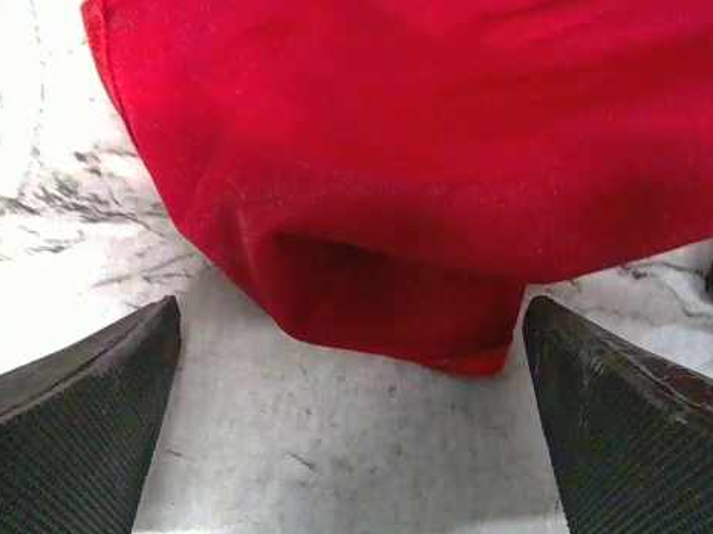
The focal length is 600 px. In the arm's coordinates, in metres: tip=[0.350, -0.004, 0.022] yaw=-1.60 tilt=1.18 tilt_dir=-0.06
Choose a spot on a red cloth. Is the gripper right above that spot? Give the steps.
Red cloth: at (413, 98)
Spot straight below the gripper: (338, 319)
Offset right in the picture: about 0.016 m
Offset up in the picture: about 0.046 m
Picture right, in the arm's axes = (cos(yaw), sin(yaw)) = (cos(-1.60), sin(-1.60)) = (-0.029, -1.000)
Picture up, in the arm's axes = (-sin(yaw), cos(yaw)) = (1.000, -0.029)
Move = offset right * picture right + offset up * picture up = 0.016 * (-0.029, -1.000) + 0.046 * (1.000, -0.029) = (0.046, -0.017) m
Goal = tip + move = (0.350, -0.004) + (0.046, -0.017) = (0.396, -0.021) m
Distance to move = sqrt(0.046^2 + (-0.017)^2) = 0.049 m
Lined up (within 0.02 m)? 0.049 >= 0.02, so no
